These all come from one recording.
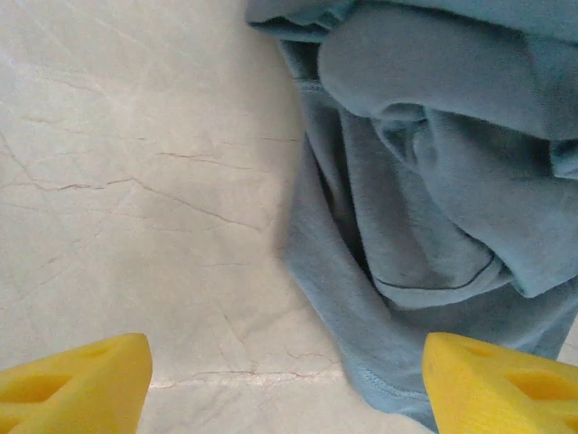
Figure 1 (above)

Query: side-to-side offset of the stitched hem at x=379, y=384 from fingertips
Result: right: 4.4 centimetres
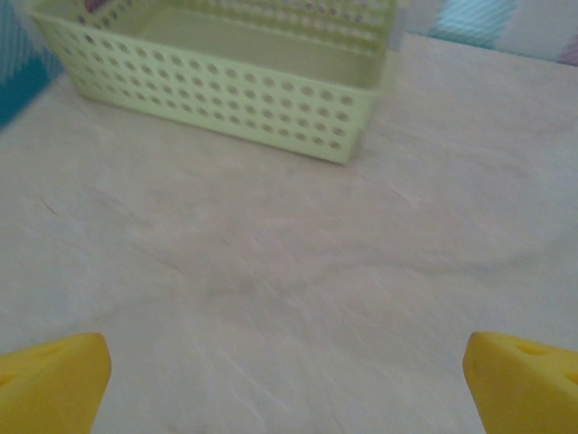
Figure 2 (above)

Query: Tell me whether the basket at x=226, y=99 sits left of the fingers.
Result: yes
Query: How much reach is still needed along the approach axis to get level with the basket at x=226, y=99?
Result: 23.3 centimetres
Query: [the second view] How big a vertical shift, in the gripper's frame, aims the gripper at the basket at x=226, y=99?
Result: up: 3.2 centimetres
